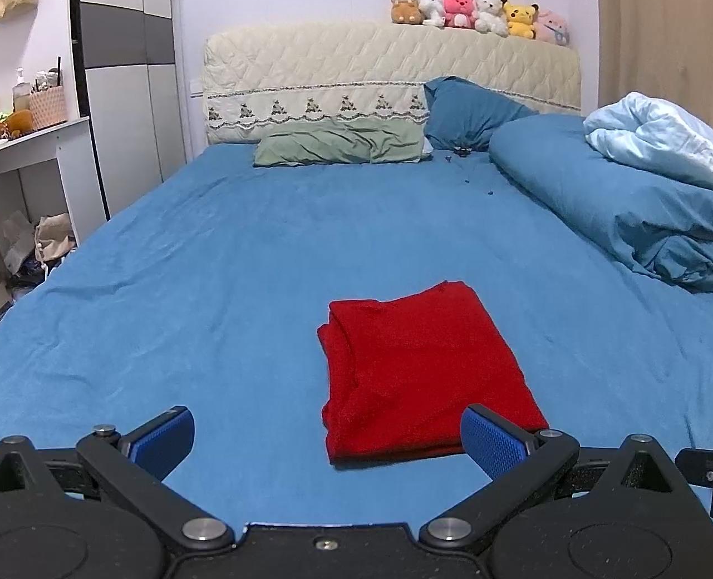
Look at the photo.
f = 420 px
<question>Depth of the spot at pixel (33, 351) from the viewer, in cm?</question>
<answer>47.5 centimetres</answer>
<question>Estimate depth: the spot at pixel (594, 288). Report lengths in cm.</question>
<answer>65.3 centimetres</answer>
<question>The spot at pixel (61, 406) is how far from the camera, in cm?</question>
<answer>39.3 centimetres</answer>
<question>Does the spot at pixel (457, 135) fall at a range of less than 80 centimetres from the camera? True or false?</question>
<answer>false</answer>
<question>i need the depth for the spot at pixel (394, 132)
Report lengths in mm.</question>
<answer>1441 millimetres</answer>
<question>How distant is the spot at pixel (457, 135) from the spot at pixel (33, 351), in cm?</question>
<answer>159.5 centimetres</answer>
